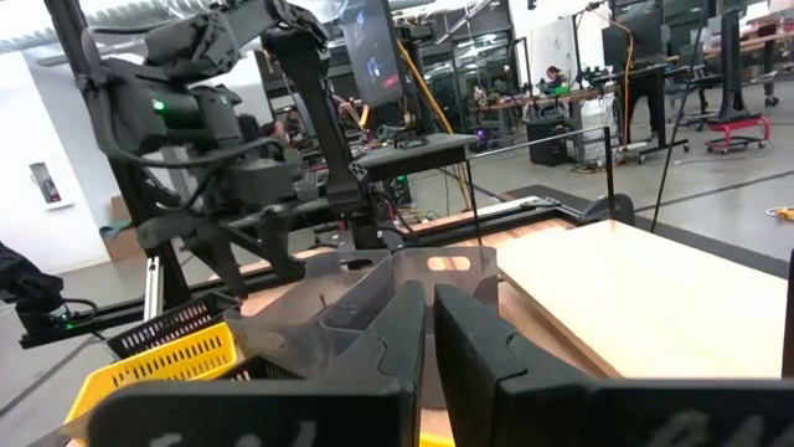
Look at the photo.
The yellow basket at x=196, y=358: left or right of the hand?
Pretty sure it's left.
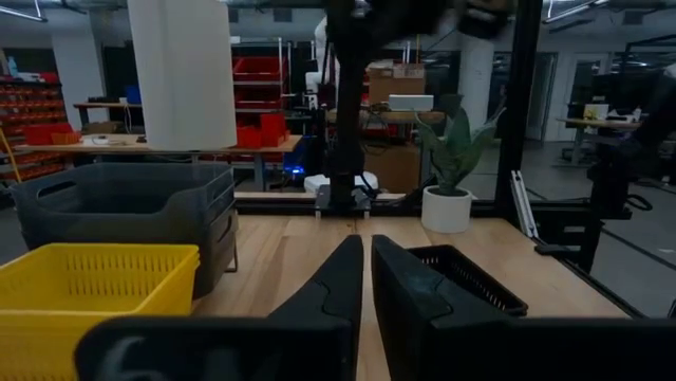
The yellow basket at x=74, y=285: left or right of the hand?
Pretty sure it's left.
